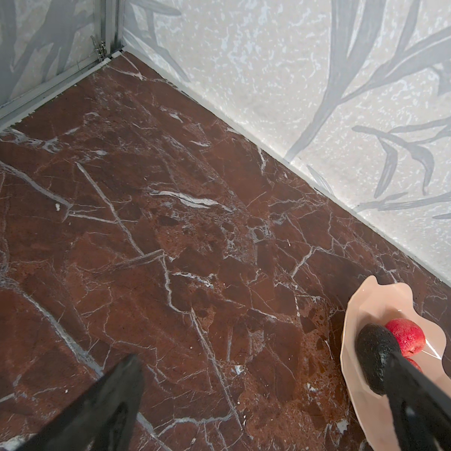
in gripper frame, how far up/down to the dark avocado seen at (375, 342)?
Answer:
Down: 23.0 centimeters
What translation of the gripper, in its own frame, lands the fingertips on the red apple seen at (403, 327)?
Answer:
Right: 22.6 centimeters, down: 23.4 centimeters, forward: 22.9 centimeters
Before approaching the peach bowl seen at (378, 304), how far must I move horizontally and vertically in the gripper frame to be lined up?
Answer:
Right: 20.3 centimeters, down: 23.0 centimeters
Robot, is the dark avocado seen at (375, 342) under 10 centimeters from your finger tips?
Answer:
No
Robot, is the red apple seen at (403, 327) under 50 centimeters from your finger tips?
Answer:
Yes
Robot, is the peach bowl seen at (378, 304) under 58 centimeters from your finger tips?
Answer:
Yes
